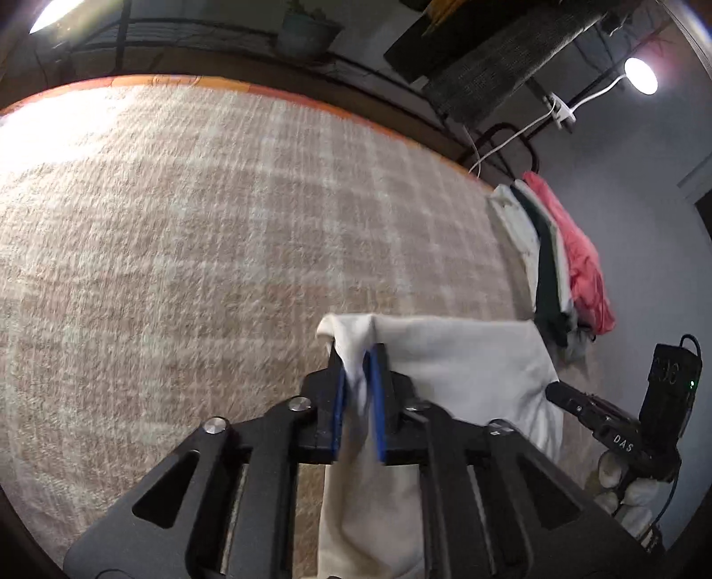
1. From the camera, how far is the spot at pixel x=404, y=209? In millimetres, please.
220 mm
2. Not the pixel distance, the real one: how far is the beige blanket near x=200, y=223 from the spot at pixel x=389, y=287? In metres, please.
0.120 m
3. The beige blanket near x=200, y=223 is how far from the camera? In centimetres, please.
12.8 cm
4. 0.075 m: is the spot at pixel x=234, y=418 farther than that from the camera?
Yep
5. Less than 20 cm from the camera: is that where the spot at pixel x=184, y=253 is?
Yep
